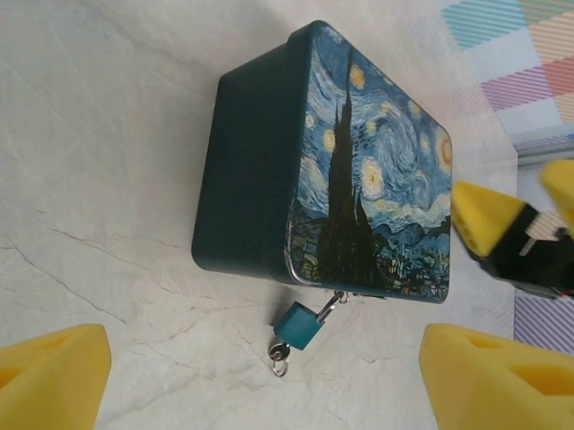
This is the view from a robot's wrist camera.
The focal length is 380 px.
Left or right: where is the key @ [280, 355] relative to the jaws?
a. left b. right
b

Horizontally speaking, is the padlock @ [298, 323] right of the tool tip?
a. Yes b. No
a

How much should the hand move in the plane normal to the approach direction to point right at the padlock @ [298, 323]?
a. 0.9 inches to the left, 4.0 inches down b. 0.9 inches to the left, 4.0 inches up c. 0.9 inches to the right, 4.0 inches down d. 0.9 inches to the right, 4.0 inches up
c

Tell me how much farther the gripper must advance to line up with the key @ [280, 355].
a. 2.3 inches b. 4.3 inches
b

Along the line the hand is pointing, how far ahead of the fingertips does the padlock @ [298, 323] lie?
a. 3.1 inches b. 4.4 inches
b

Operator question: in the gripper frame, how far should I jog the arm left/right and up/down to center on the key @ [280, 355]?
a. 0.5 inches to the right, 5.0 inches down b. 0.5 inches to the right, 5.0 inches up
a

